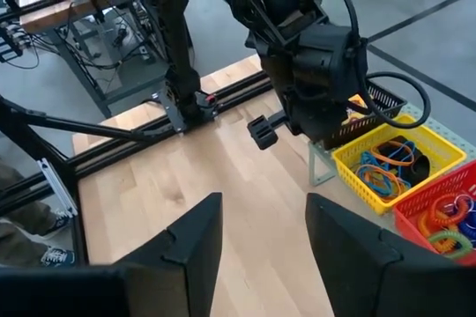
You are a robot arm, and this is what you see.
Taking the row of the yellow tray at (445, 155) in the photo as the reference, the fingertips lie below it.
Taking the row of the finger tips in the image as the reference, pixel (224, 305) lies below it.
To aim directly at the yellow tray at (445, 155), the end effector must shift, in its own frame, down.
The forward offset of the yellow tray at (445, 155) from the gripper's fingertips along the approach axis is 31.1 centimetres.
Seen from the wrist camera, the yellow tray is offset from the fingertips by 30.1 centimetres to the right.
